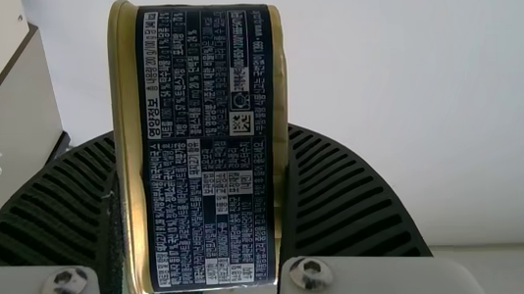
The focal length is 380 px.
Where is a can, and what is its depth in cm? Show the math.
Pixel: (197, 73)
Edge pixels: (193, 6), (213, 288)
Apparent span = sqrt((213 - 193)^2 + (288 - 6)^2) = 283 px
Real span ≈ 8.0 cm
Depth = focal length * real span / apparent span = 380 * 8.0 / 283 = 10.7 cm
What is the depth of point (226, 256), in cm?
11.0
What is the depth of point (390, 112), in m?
0.911
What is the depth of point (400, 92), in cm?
83.8
